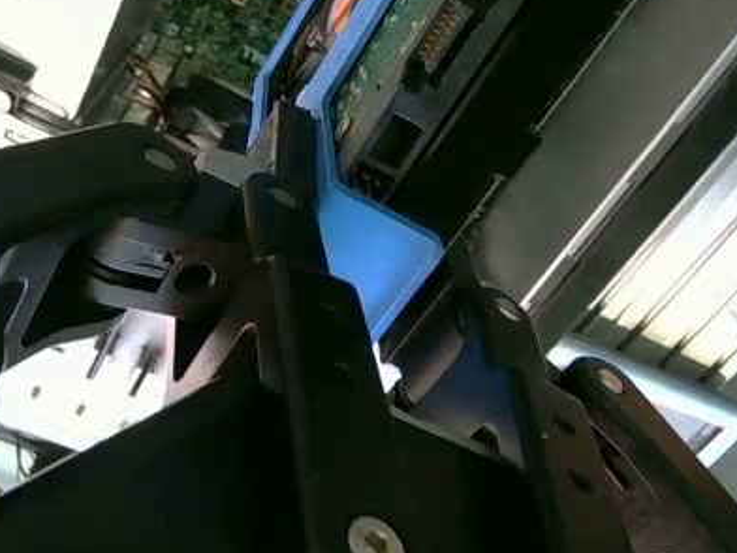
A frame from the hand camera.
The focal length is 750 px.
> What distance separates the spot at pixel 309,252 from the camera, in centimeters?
10.4 cm.
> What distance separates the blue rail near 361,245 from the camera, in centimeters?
13.0 cm.
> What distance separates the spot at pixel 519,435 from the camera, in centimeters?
9.7 cm.
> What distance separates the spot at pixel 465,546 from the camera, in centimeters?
8.0 cm.
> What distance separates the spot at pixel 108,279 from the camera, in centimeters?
10.0 cm.
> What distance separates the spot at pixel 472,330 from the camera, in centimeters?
12.3 cm.
